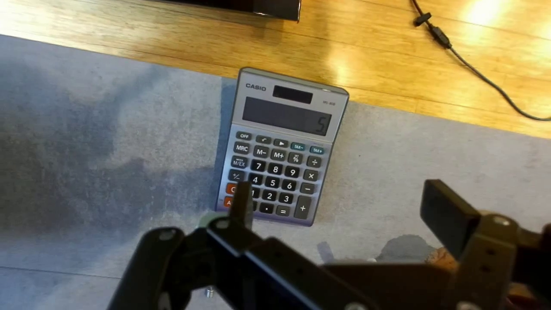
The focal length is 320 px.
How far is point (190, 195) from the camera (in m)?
0.322
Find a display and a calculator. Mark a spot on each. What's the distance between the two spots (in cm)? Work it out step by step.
Display: pixel (264, 112), depth ≈ 29.5 cm
Calculator: pixel (289, 108), depth ≈ 29.5 cm
Difference in the image plane ≈ 2.4 cm
Depth difference = 29.5 − 29.5 = 0.0 cm
Straight-line distance = √(difference in the image plane² + depth difference²) = √(2.4² + 0.0²) = 2.4 cm
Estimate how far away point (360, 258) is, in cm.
36.0
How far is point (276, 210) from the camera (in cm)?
32.2
